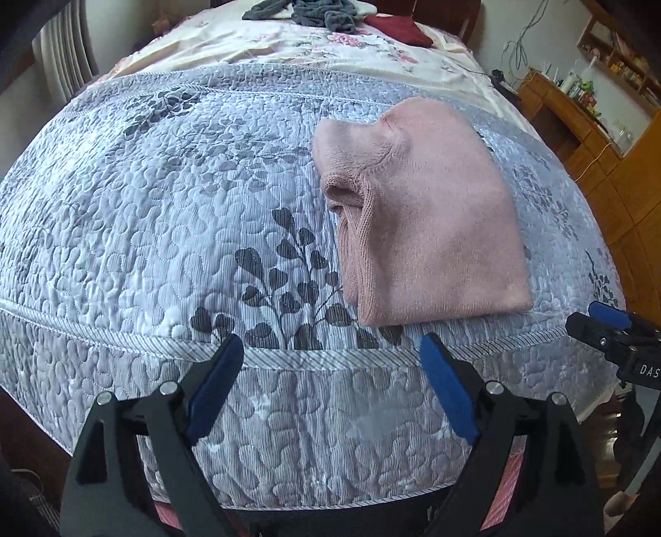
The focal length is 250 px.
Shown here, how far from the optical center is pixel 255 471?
15.3cm

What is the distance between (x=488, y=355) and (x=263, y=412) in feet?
0.791

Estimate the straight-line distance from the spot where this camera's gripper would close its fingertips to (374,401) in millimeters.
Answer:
111

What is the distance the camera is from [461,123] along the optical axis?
0.857 feet

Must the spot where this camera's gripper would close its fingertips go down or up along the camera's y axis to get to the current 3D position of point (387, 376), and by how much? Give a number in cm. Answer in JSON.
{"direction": "down", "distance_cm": 5.9}

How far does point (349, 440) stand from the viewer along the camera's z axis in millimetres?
181

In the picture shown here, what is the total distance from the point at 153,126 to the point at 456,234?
49.2 centimetres

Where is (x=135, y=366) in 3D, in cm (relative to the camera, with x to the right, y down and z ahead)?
(-17.2, 8.3, 16.1)

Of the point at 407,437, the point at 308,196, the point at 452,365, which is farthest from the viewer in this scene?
the point at 308,196

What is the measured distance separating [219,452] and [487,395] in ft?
0.647

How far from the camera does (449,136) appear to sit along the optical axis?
257mm

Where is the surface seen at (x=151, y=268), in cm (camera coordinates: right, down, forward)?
(-17.5, -0.3, 20.2)

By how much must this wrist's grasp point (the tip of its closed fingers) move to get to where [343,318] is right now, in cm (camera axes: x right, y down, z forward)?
(1.1, 0.8, 9.6)

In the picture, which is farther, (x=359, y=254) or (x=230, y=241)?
(x=230, y=241)

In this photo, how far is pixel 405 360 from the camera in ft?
0.716

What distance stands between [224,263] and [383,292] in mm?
142

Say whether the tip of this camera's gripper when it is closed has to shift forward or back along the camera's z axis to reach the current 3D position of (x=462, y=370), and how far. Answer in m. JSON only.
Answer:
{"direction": "back", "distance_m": 0.043}

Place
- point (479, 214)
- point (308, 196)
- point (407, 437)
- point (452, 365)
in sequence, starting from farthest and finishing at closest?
1. point (308, 196)
2. point (479, 214)
3. point (407, 437)
4. point (452, 365)

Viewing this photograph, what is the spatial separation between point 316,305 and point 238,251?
0.089 metres

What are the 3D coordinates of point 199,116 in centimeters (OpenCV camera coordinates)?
(-23.1, -27.1, 33.7)

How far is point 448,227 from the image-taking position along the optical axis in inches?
8.78

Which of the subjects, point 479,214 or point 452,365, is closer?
point 452,365

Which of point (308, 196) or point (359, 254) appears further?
point (308, 196)

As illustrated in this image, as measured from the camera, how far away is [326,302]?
0.234m

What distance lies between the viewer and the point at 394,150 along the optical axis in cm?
25.8

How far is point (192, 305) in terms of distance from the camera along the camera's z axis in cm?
19.4

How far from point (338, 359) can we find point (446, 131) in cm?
29.0
